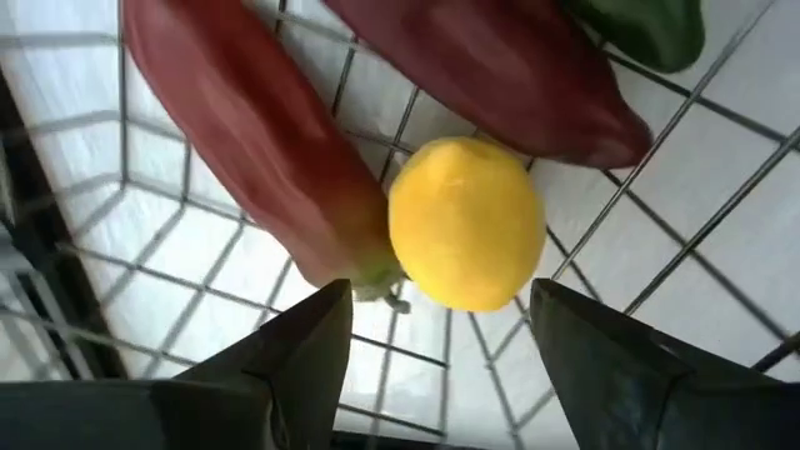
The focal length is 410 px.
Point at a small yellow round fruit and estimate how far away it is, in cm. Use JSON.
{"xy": [465, 204], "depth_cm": 12.3}
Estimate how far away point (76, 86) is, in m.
0.160
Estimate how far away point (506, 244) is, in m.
0.127
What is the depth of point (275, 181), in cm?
13.9
